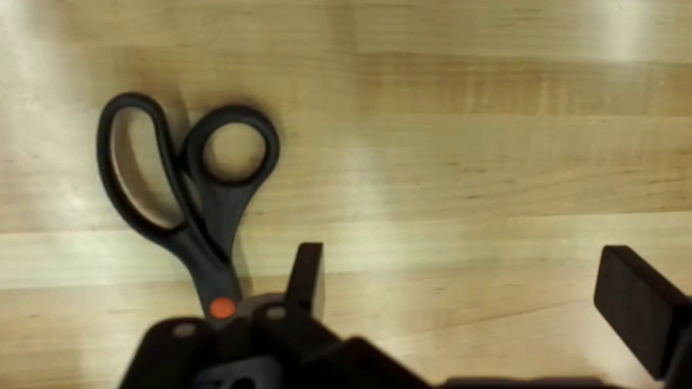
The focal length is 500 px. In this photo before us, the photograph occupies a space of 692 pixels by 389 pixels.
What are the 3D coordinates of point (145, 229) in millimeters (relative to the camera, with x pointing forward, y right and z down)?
(217, -85, 15)

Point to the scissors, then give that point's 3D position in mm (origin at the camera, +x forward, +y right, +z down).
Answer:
(208, 268), at (230, -62, 34)

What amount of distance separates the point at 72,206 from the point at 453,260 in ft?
0.590

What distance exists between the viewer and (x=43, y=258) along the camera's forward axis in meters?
0.227

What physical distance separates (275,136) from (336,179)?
0.117 feet

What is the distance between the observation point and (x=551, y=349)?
0.288 m

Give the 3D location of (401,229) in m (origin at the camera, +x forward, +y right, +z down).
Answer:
(0.248, 0.028, 0.017)

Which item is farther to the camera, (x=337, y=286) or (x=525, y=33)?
(x=337, y=286)

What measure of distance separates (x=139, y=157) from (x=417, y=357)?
176 mm

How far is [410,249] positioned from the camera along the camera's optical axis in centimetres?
25.2

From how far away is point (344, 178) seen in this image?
23.5 centimetres

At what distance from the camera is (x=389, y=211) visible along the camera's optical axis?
0.800 feet

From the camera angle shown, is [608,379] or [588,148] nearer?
[588,148]

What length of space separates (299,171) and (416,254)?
7.4 cm

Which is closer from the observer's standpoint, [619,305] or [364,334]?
[619,305]

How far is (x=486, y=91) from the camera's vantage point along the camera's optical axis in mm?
231

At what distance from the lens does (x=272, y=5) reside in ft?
0.679

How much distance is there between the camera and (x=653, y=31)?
234mm
